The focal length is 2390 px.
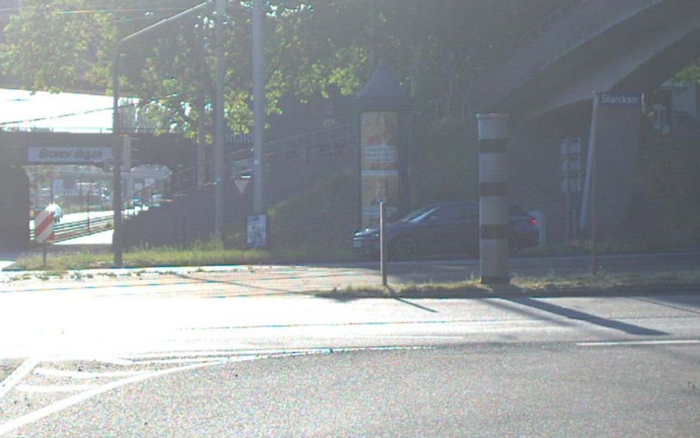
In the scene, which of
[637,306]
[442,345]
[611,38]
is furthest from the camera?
[611,38]

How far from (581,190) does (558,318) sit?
49.8 m

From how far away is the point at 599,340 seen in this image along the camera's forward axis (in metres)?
24.3

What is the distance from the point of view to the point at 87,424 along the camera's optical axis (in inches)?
619

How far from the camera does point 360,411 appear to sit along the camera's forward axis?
16685 millimetres

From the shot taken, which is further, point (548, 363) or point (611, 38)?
point (611, 38)

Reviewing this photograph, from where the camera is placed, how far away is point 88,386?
18585 mm

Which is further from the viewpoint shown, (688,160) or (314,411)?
(688,160)

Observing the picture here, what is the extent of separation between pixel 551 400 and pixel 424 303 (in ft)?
44.3

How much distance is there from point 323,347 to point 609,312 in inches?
273

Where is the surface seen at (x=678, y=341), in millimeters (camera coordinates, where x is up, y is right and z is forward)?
(-1226, 3308, 24229)

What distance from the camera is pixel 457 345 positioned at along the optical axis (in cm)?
2352

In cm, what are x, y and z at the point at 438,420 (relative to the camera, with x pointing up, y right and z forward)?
(-135, 60, 1617)

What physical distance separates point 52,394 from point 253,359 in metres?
3.85

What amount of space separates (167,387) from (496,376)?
9.73 ft

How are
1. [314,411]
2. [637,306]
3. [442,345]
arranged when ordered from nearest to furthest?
[314,411] → [442,345] → [637,306]

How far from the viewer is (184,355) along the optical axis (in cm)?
2204

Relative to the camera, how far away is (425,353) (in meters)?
22.5

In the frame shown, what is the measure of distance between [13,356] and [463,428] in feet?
24.7

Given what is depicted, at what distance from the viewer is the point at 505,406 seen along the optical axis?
17219 millimetres

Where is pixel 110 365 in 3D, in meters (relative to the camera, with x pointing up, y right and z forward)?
(-1.28, -2.10, 20.93)

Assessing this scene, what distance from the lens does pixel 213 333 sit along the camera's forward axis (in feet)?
83.1

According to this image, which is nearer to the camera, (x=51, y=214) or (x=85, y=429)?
(x=85, y=429)
